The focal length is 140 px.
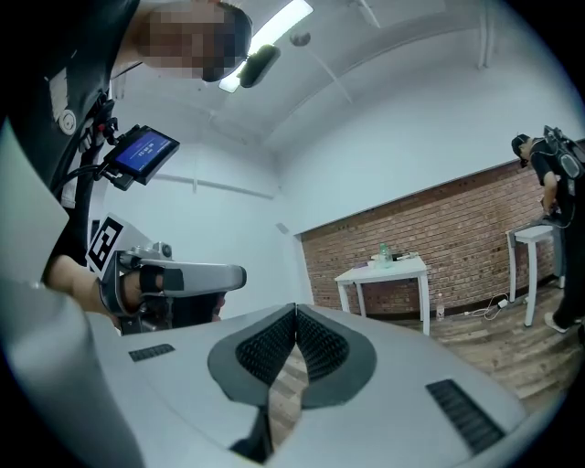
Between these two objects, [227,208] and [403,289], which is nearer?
[403,289]

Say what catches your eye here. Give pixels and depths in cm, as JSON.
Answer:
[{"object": "small bottle", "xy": [385, 251], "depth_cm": 116.3}]

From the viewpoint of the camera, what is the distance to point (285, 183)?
242.1 centimetres

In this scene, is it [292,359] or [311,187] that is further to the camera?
[311,187]

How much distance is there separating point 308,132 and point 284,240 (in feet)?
6.322

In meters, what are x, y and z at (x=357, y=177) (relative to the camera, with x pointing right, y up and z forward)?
(0.785, 0.745, 1.580)

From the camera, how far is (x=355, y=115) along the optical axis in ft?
4.963

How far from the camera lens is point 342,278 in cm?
130.1

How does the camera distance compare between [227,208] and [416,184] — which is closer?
[416,184]

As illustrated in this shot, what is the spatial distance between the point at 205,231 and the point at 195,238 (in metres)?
0.139

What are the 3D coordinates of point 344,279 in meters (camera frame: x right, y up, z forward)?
(0.467, -0.408, 1.259)

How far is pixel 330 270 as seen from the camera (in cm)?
200.7

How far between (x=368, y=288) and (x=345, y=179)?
1.457 m

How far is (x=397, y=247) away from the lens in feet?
4.605

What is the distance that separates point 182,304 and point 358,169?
1.952 meters

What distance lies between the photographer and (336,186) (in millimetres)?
1774

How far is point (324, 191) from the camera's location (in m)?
1.908

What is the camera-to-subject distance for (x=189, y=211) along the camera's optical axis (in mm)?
1345
